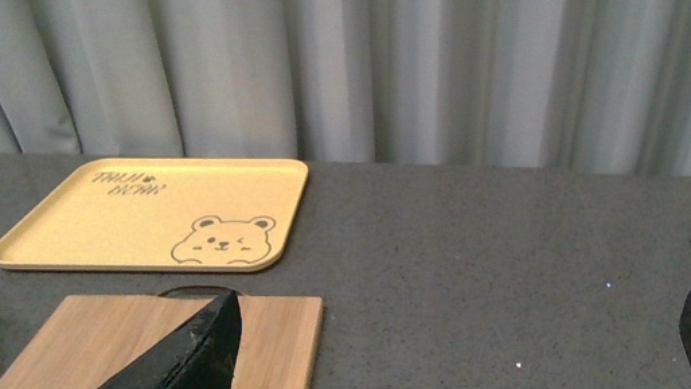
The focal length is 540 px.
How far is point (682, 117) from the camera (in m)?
0.730
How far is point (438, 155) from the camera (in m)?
0.765
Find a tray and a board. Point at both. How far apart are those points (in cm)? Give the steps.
Tray: at (149, 213), depth ≈ 64.6 cm
Board: at (277, 378), depth ≈ 40.6 cm
Offset across the image ≈ 24.1 cm
Depth offset = 64.6 - 40.6 = 24.0 cm
Straight-line distance = √(offset across the image² + depth offset²) = √(24.1² + 24.0²) = 34.0 cm
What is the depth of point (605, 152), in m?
0.751
